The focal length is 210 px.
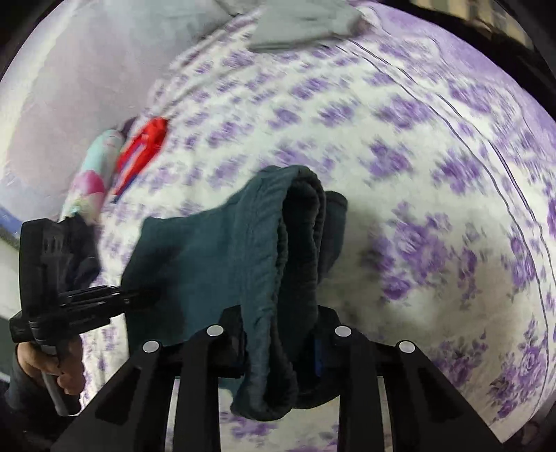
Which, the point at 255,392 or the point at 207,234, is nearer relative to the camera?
the point at 255,392

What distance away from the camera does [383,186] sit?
0.541 ft

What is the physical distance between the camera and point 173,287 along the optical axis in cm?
20.8

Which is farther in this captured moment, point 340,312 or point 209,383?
point 340,312

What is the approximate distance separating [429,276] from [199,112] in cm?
50.8

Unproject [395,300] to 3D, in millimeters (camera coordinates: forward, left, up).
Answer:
(128, -81, -44)

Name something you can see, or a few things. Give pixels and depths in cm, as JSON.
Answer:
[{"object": "pants", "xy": [222, 250], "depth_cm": 19.1}]

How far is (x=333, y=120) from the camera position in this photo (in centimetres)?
22.1

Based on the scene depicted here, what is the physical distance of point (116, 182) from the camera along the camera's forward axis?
1.739ft

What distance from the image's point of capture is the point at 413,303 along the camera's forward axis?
121mm

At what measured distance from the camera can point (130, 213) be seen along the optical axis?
0.372 m

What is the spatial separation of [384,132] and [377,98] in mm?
69

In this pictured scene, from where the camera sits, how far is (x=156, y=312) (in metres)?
0.198

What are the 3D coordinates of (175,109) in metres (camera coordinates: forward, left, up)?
(0.472, 0.289, 0.356)

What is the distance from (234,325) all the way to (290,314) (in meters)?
0.027

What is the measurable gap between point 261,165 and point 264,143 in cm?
3.8

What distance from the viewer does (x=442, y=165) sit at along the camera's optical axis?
14.4 cm

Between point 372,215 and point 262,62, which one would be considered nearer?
point 372,215
